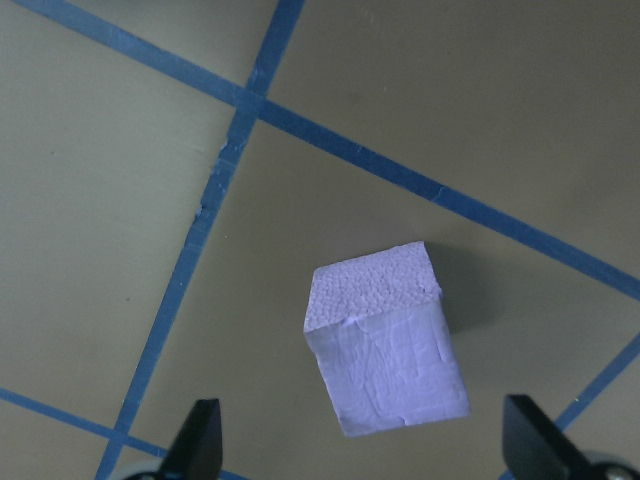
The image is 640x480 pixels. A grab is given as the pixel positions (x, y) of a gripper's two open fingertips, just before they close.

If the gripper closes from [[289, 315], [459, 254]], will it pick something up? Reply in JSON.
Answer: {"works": true}

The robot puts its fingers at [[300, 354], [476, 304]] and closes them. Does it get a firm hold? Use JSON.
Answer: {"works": true}

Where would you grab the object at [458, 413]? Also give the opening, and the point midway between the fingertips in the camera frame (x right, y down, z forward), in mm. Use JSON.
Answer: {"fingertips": [[307, 349], [469, 312]], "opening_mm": 79, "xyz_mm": [29, 45, 219]}

